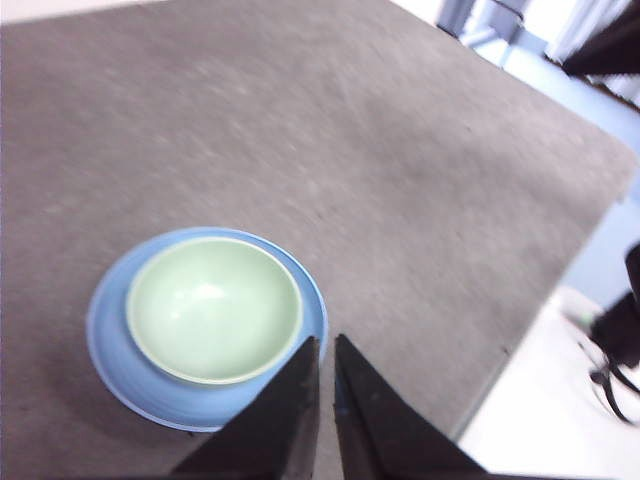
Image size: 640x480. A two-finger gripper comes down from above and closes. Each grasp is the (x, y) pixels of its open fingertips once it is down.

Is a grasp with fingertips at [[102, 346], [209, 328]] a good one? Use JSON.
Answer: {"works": true}

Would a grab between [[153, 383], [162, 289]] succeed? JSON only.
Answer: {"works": false, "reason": "finger_hits_object"}

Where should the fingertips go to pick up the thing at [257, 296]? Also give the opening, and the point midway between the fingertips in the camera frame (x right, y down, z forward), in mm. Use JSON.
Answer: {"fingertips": [[99, 343], [211, 323]], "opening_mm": 86, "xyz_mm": [-140, 77, 377]}

